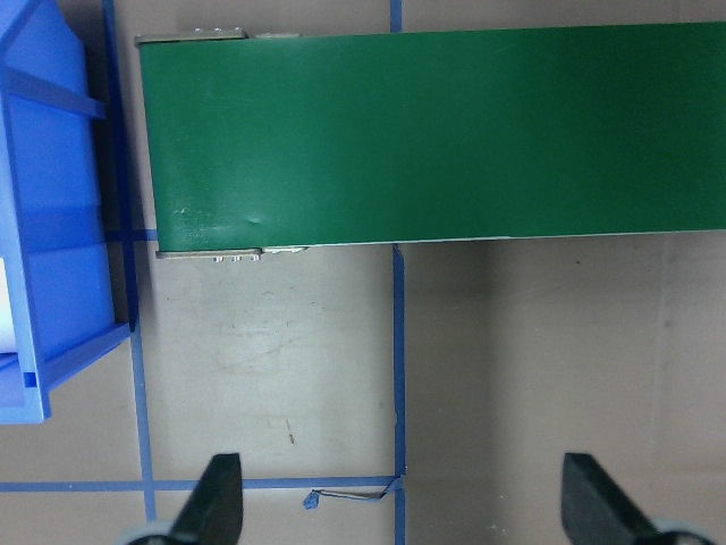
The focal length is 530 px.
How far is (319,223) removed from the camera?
39.5cm

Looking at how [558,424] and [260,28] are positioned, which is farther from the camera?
[558,424]

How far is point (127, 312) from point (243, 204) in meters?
0.17

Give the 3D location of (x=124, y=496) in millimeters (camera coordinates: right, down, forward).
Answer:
(-231, 212, 502)

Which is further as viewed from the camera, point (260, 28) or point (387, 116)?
point (260, 28)

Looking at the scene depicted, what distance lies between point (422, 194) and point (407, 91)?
75 millimetres

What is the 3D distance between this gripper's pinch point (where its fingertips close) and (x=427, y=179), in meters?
0.27

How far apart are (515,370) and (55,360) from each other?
0.38m

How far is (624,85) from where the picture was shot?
38.5 centimetres

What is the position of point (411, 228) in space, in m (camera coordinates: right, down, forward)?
(0.034, -0.035, 0.396)

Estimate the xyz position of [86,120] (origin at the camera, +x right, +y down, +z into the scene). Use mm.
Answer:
(-229, -126, 432)

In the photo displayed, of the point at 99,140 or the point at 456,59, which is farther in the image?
the point at 99,140

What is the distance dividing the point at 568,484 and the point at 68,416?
1.601ft

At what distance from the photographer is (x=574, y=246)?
46.9 cm

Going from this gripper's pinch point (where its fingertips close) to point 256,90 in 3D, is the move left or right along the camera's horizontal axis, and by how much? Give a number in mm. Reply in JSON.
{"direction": "left", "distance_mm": 91}

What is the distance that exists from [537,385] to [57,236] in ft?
1.38

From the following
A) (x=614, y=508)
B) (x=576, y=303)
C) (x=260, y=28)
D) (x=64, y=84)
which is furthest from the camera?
(x=576, y=303)

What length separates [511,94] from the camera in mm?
384

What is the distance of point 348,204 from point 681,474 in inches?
16.27

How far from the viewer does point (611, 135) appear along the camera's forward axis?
0.39m

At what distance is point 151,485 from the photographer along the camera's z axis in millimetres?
501

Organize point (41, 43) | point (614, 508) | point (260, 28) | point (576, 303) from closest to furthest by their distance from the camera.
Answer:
1. point (614, 508)
2. point (41, 43)
3. point (260, 28)
4. point (576, 303)

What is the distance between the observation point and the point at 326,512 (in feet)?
1.66

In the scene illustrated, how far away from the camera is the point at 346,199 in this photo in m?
0.39

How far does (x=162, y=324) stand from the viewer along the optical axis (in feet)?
1.57

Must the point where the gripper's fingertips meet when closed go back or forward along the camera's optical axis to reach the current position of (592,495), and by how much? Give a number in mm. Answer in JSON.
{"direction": "back", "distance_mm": 35}

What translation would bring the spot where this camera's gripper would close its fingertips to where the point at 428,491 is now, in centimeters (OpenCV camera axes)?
(4.7, 15.0, 34.3)
